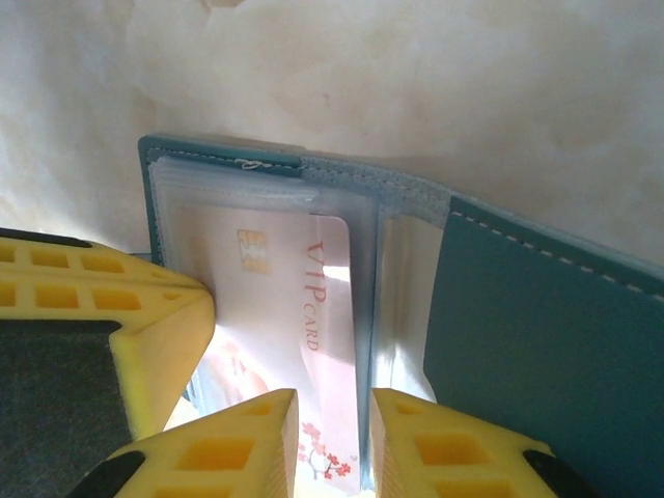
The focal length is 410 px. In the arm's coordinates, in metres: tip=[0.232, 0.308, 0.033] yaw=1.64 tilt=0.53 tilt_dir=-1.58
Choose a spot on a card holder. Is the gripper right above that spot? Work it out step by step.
Card holder: pixel (505, 319)
Spot straight below the gripper: (363, 370)
Error right in the picture ≈ 0.031 m
Error up in the picture ≈ 0.029 m
Picture right, in the arm's axes = (cos(yaw), sin(yaw)) = (cos(1.64), sin(1.64)) = (-0.069, 0.998)
Picture up, in the arm's axes = (-sin(yaw), cos(yaw)) = (-0.998, -0.069)
Move = error right · picture right + error up · picture up = 0.031 · (-0.069, 0.998) + 0.029 · (-0.998, -0.069) = (-0.031, 0.029) m
New position = tip + move = (0.232, 0.308) + (-0.031, 0.029) = (0.201, 0.337) m
Length of the move = √((-0.031)² + 0.029²) = 0.042 m
Lined up (within 0.02 m)? 0.042 ≥ 0.02, so no
